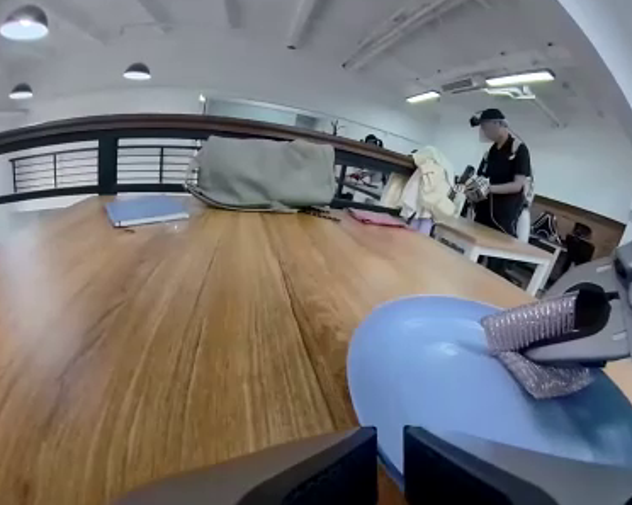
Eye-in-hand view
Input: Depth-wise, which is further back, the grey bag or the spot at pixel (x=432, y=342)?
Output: The grey bag.
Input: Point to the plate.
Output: (x=432, y=369)
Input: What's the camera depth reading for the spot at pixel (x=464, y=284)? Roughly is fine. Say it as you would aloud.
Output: Thirty-eight centimetres.
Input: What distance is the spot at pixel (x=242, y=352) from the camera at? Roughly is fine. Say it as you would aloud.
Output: Nineteen centimetres.
